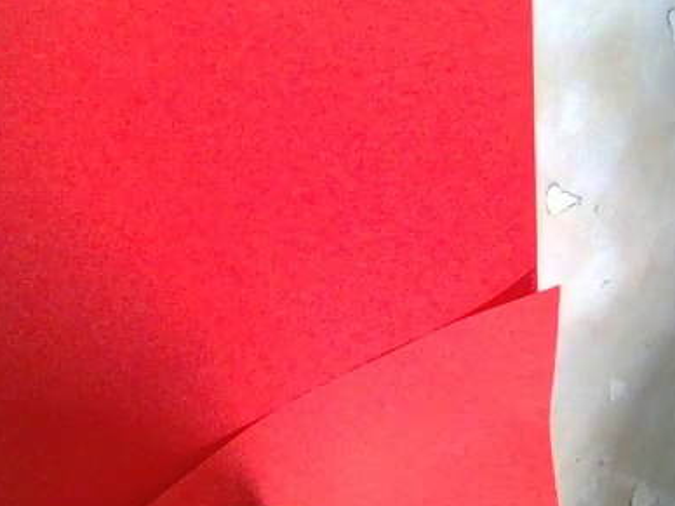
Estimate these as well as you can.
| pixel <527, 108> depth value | 5 in |
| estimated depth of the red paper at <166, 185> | 3 in |
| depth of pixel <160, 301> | 3 in |
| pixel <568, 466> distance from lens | 6 in |
